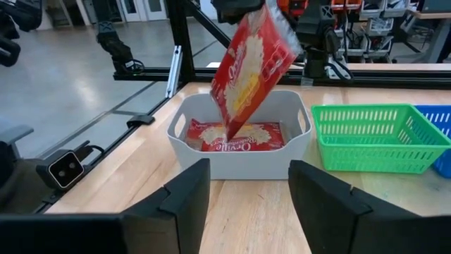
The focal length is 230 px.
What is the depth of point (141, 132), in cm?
47.4
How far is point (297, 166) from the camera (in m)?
0.10
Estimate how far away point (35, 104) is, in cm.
257.6
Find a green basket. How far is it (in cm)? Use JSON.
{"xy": [378, 137], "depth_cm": 37.7}
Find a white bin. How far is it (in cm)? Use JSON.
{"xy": [234, 165], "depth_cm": 30.7}
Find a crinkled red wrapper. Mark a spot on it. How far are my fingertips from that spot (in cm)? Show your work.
Where the fingertips would meet: pixel (248, 167), depth ≈ 10.9 cm
Crinkled red wrapper: pixel (263, 140), depth ≈ 33.7 cm
Forward = object depth − fingertip depth = 33.7 − 10.9 = 22.8 cm
Right of the fingertips ≈ 4.5 cm
Down from the fingertips ≈ -0.1 cm
Distance = √(forward² + right² + down²) = √(22.8² + 4.5² + (-0.1)²) = 23.2 cm
